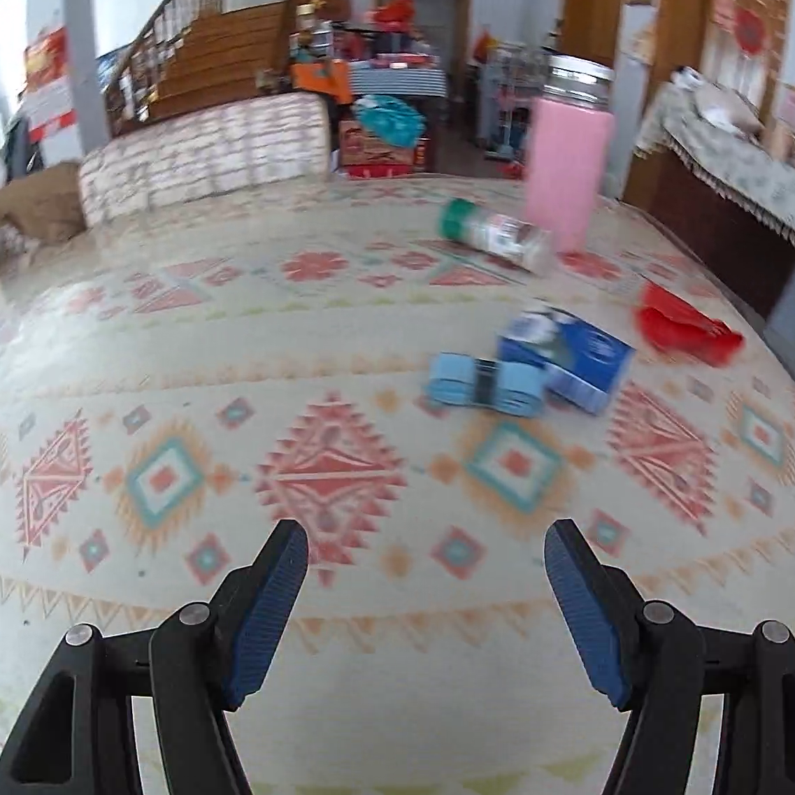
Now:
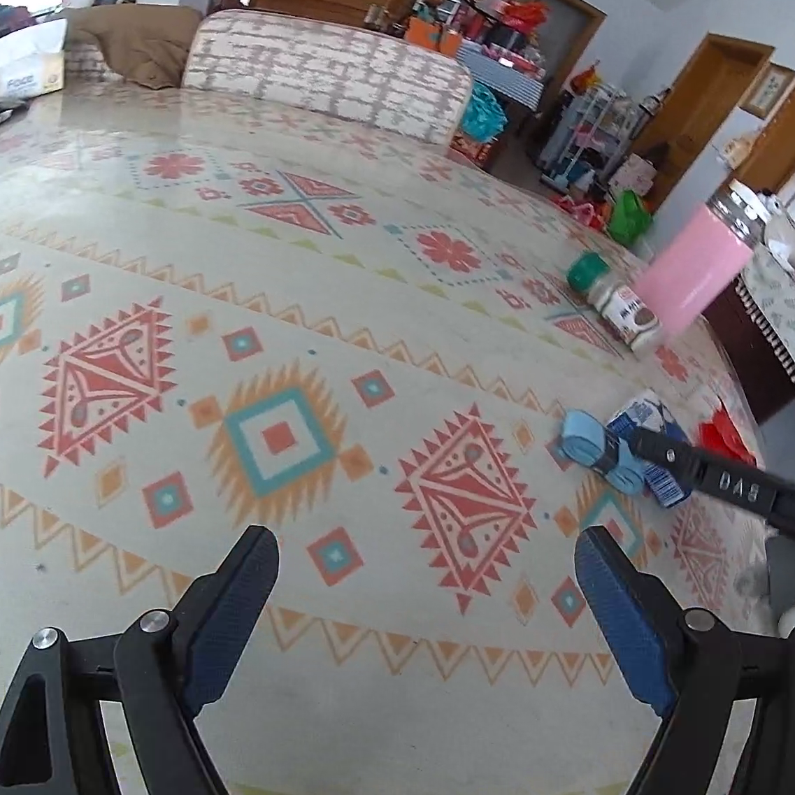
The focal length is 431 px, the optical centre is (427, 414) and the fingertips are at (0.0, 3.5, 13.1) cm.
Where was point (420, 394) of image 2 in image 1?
[278, 401]
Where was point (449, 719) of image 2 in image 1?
[325, 695]
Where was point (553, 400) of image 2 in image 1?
[423, 355]
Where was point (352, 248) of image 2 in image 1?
[220, 305]
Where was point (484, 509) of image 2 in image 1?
[344, 483]
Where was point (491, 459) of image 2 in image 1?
[351, 434]
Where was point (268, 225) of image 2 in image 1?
[152, 318]
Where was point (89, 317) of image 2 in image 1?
[37, 442]
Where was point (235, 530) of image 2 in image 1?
[137, 558]
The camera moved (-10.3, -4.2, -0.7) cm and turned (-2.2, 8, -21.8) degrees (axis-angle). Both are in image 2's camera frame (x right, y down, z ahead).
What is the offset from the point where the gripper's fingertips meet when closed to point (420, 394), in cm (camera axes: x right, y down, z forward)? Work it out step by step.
Match in image 1: (278, 401)
Lens distortion: small
Corrected for the turn = (278, 401) rotated by (2.2, -8, 21.8) degrees = (227, 314)
Disparity in x = 227 − 420 = -193 px
Pixels from centre = 227 − 427 = -200 px
Depth = (focal length × move right − pixels from centre × move ahead) ÷ disparity = (431 × (-10.3) − (-200) × (-0.7)) ÷ (-193) = (-4439.3 − 140) ÷ (-193) = -4579.3 ÷ (-193) = 23.7 cm
Right of the camera = (x − centre x) × depth ÷ focal length = (420 − 427) × 23.7 ÷ 431 = -0.4 cm
Down from the camera = (y − centre y) × depth ÷ focal length = (394 − 414) × 23.7 ÷ 431 = -1.1 cm
From the fingertips = (right, down, depth) − fingertips = (-0.4, -1.1, 23.7) − (0.0, 3.5, 13.1) = (-0.4, -4.6, 10.6) cm
Between the fingers? no
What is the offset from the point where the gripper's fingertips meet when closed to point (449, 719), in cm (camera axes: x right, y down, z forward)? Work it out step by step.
Match in image 1: (325, 695)
Lens distortion: too large to triangulate
Depth ≈ 13.7 cm
Right of the camera ≈ 0.9 cm
Down from the camera ≈ 11.9 cm
From the fingertips = (right, down, depth) − fingertips = (0.9, 11.9, 13.7) − (0.0, 3.5, 13.1) = (0.9, 8.4, 0.6) cm
Between the fingers? no
